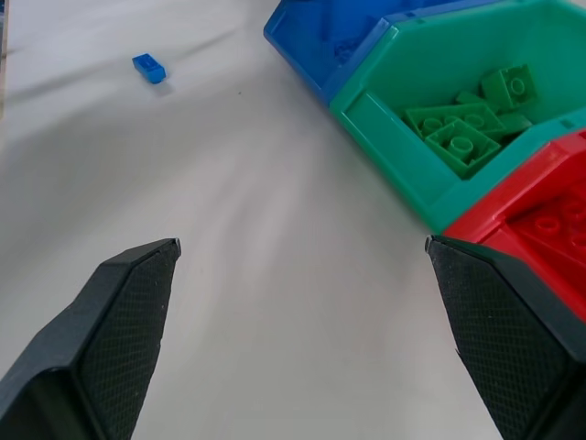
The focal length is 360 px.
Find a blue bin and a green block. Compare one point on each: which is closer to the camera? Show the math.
Blue bin: at (328, 31), depth: about 31.8 cm
Green block: at (509, 87), depth: about 27.2 cm
Comparison: 27.2 < 31.8
Closer to the camera: green block
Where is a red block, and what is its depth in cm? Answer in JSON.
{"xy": [529, 219], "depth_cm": 17.2}
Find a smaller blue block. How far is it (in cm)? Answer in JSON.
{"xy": [153, 72], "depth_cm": 29.7}
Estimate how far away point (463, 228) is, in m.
0.181
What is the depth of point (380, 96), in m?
0.241
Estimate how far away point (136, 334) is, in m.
0.072
